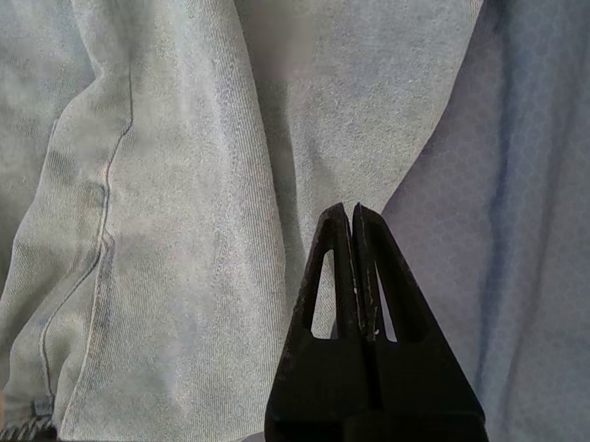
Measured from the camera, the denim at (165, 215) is 23.7 cm away.
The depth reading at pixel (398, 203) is 22.1 cm.
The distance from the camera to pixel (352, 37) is 19.2 cm.
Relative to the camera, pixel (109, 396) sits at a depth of 25.9 cm.
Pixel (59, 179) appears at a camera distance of 24.5 cm.
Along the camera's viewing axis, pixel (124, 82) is 22.7 cm out.
